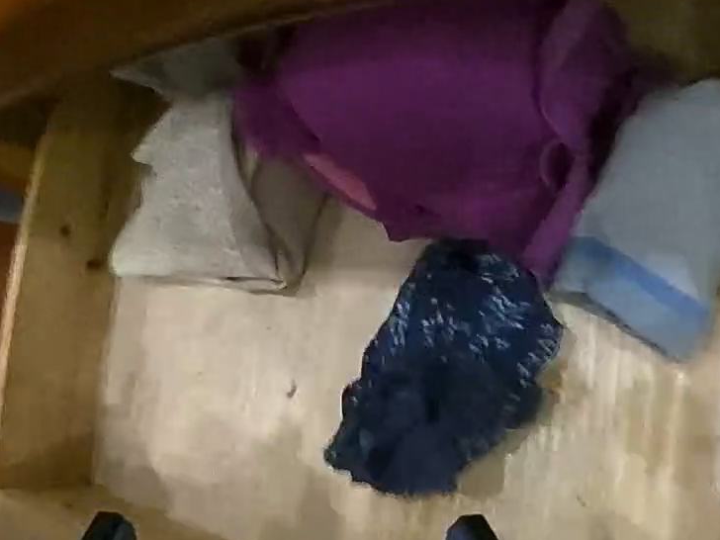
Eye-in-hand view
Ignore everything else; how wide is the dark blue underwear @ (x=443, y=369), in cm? 6.5
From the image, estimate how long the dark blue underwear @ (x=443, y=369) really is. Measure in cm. 9.4
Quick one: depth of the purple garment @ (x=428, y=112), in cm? 19.5
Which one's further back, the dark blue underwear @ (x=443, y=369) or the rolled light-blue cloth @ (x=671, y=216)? dark blue underwear
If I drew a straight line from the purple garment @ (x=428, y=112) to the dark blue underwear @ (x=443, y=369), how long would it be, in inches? 3.5
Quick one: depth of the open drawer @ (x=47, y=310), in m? 0.314
